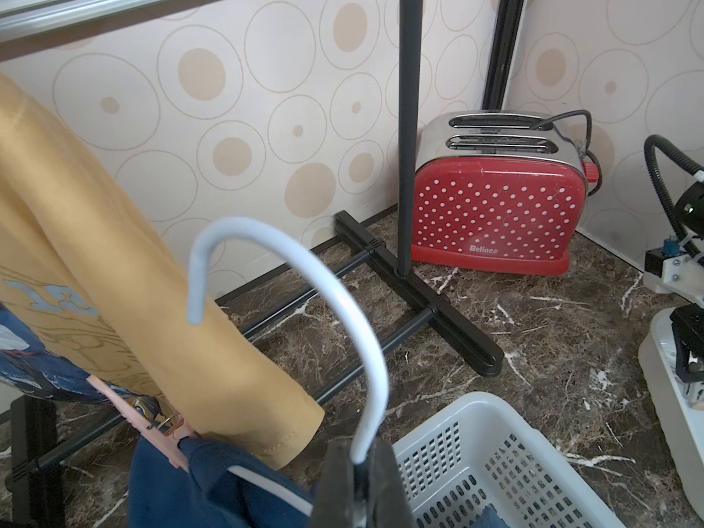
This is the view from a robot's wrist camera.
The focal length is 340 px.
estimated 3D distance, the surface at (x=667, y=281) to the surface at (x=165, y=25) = 64.6 centimeters
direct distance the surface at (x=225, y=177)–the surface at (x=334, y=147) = 19.6 centimeters
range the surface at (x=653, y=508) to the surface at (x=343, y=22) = 68.6 centimeters
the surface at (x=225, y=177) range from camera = 54.1 centimeters
